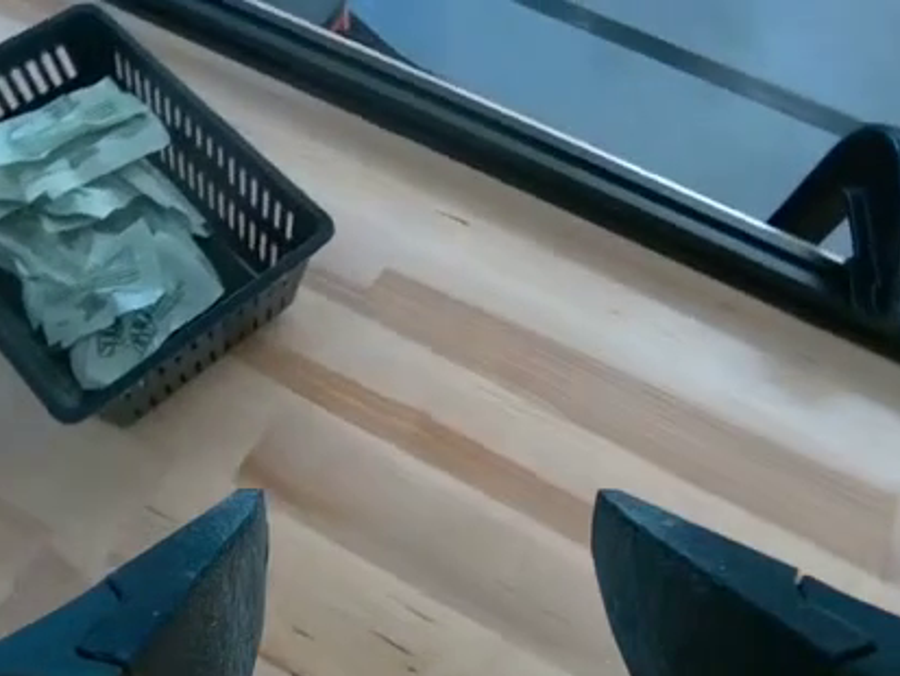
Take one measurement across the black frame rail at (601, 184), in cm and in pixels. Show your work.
Physical span ≈ 2.9 cm
Endpoints: (586, 218), (614, 157)
Apparent span = √((614 - 586)² + (218 - 157)²) = 67 px
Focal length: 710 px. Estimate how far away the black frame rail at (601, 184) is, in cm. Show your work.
Depth = focal length · physical span / apparent span = 710 · 2.9 / 67 = 30.7 cm
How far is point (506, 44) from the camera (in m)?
1.659
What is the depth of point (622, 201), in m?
0.308
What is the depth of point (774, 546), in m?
0.265
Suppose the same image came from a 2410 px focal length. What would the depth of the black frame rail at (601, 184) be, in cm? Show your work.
Depth = focal length · physical span / apparent span = 2410 · 2.9 / 67 = 104.3 cm
